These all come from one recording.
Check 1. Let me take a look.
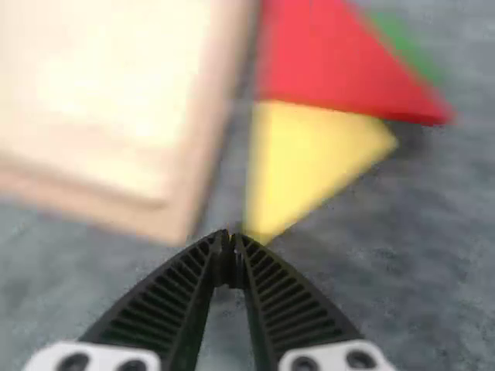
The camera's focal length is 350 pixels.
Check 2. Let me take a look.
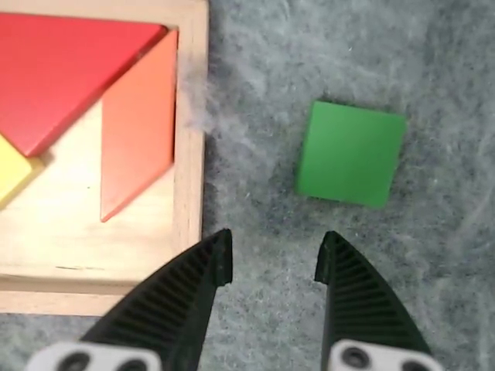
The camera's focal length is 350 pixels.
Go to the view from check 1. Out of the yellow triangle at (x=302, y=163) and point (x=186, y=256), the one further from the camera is the yellow triangle at (x=302, y=163).
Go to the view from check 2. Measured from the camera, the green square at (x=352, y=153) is 13.9 centimeters away.
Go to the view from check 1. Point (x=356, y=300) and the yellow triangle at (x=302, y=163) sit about 6.1 centimeters from each other.
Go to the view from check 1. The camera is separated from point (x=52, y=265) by 14.2 centimeters.
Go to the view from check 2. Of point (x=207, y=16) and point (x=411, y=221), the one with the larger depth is point (x=411, y=221).
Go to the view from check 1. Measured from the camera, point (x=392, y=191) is 15.5 centimeters away.
